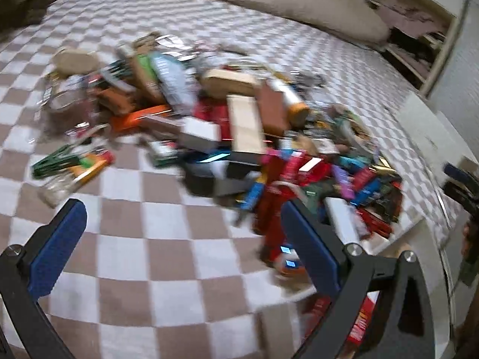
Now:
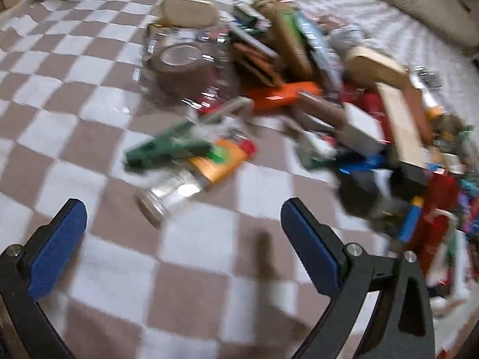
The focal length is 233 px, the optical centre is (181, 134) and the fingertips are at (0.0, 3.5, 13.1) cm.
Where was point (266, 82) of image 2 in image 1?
[117, 112]
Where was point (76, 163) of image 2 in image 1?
[3, 176]
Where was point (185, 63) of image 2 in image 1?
[63, 107]
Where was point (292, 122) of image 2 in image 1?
[147, 136]
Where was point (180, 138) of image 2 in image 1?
[61, 155]
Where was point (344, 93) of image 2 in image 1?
[197, 108]
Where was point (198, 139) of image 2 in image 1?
[72, 155]
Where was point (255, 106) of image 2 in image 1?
[112, 129]
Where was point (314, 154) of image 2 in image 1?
[156, 156]
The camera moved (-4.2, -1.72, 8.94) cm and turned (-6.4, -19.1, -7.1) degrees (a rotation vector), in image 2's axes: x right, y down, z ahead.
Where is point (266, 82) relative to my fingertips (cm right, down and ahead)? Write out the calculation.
In image 1: (117, 112)
Lens distortion: too large to triangulate
Depth ≈ 15.7 cm
Right of the camera ≈ 6.1 cm
Down from the camera ≈ -3.8 cm
Offset = (right, down, depth) - fingertips = (6.1, -3.8, 15.7) - (0.0, 3.5, 13.1) = (6.1, -7.3, 2.6) cm
Would the fingertips close on that exact spot? no
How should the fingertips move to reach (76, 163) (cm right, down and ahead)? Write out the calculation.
In image 1: (3, 176)
Lens distortion: too large to triangulate
Depth ≈ 13.8 cm
Right of the camera ≈ -6.7 cm
Down from the camera ≈ 1.8 cm
Offset = (right, down, depth) - fingertips = (-6.7, 1.8, 13.8) - (0.0, 3.5, 13.1) = (-6.7, -1.7, 0.7) cm
Would the fingertips close on that exact spot? no
